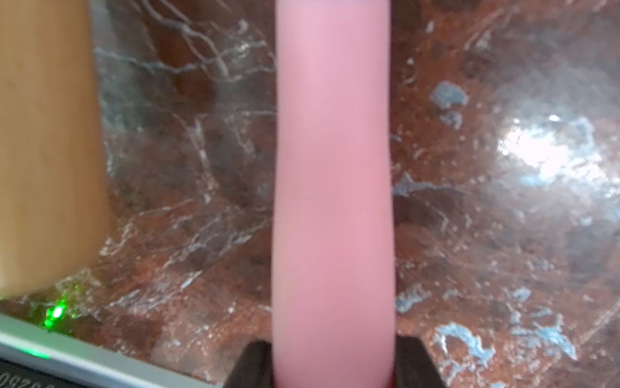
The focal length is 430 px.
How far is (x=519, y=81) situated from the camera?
7.2cm

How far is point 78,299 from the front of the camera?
0.415ft

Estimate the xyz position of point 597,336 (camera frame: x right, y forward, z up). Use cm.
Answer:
(6.7, 10.4, -3.0)

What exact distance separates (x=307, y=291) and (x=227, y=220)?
0.113 ft

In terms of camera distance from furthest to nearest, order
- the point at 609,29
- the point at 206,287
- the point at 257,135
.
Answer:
the point at 206,287
the point at 257,135
the point at 609,29

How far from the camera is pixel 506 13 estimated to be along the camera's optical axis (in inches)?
2.61

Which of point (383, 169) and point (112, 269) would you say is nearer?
point (383, 169)

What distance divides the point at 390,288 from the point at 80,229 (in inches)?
1.94

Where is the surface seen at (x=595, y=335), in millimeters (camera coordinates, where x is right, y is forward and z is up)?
(67, 104, -30)

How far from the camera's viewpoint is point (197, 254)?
11.0 cm

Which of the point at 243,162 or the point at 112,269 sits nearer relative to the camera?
the point at 243,162

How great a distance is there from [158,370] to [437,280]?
0.087 metres

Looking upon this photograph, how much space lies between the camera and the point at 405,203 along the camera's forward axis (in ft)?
0.299

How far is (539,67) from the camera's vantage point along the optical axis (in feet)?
0.231

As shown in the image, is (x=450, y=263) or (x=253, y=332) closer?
(x=450, y=263)

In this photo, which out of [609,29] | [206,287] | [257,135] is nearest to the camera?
[609,29]

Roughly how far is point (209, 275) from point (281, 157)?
0.052 meters

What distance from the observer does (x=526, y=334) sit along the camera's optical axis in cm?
10.8

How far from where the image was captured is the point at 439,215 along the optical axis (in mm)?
92

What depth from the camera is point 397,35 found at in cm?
7.1

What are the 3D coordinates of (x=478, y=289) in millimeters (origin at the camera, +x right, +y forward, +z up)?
(39, 102, -20)

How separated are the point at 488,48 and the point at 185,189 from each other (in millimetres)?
68
